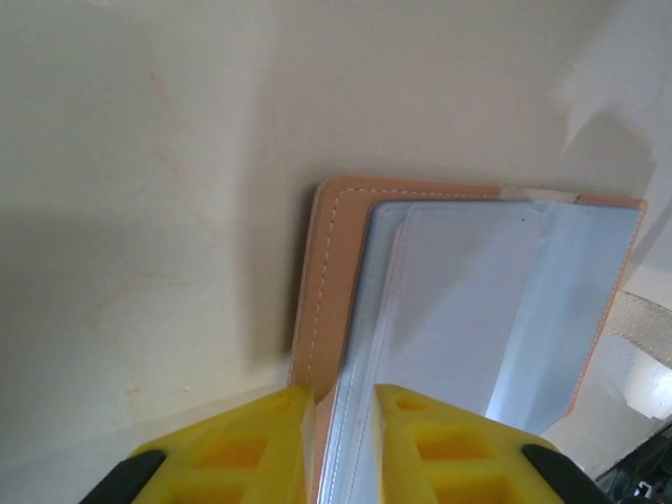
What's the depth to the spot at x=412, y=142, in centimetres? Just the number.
9.6

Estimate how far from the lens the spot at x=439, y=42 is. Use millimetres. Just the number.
91

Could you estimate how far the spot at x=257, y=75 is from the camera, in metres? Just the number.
0.071

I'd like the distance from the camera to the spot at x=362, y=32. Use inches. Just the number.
3.1

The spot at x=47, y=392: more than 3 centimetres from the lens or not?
yes

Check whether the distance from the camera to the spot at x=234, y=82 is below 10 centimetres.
yes

